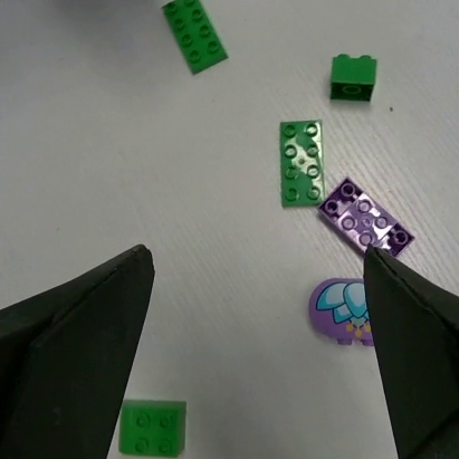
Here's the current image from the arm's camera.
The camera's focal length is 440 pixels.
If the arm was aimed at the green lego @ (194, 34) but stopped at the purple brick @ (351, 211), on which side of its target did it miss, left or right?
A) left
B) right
B
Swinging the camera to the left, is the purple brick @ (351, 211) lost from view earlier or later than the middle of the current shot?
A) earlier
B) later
A
